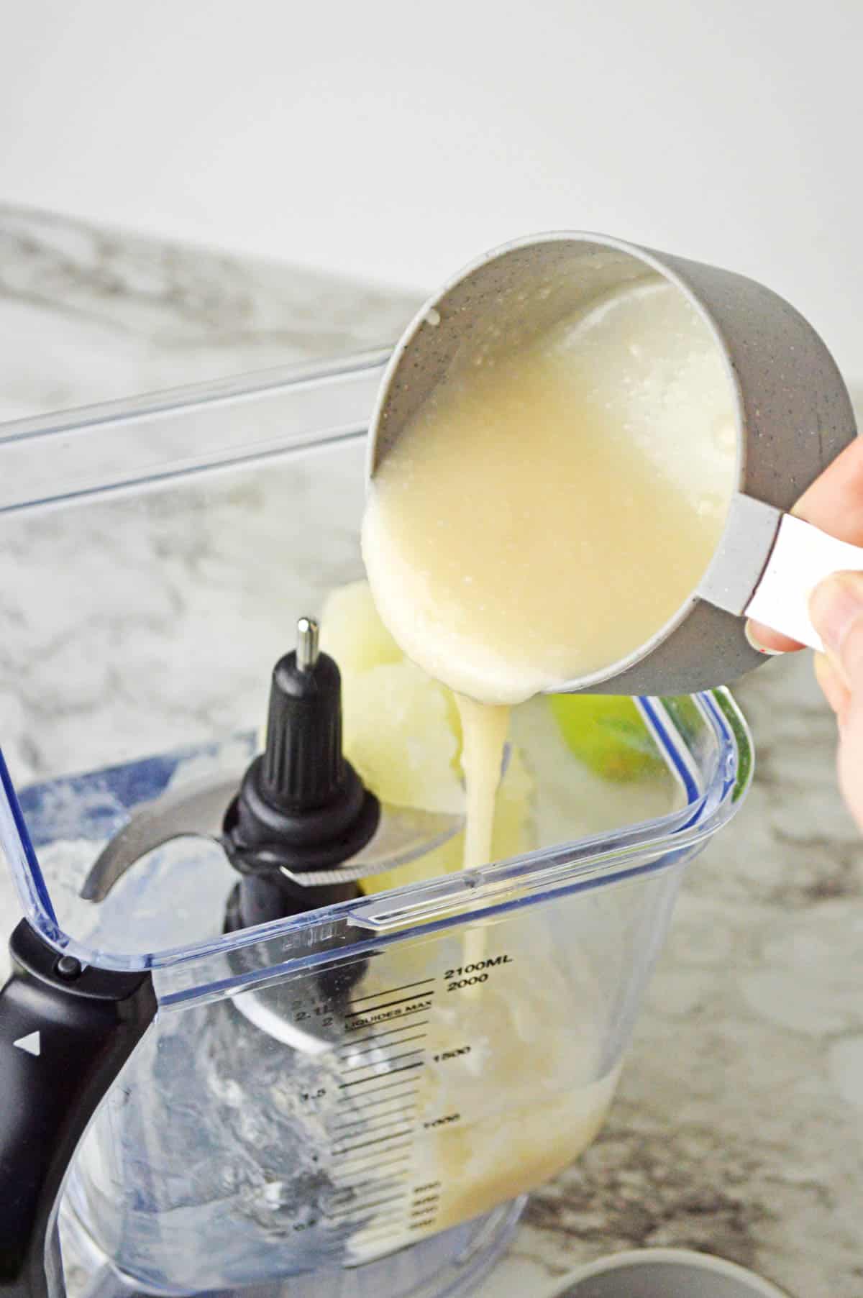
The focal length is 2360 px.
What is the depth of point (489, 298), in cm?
61.6
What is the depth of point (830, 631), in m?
0.525
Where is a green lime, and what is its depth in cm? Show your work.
Position in the image: (606, 735)
Edges: (551, 695), (656, 771)
Apparent size = sqrt((656 - 551)^2 + (771 - 695)^2) = 130 px
True size ≈ 3.8 cm
Depth = focal length * true size / apparent size = 2360 * 3.8 / 130 = 69.0 cm
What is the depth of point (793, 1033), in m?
0.754
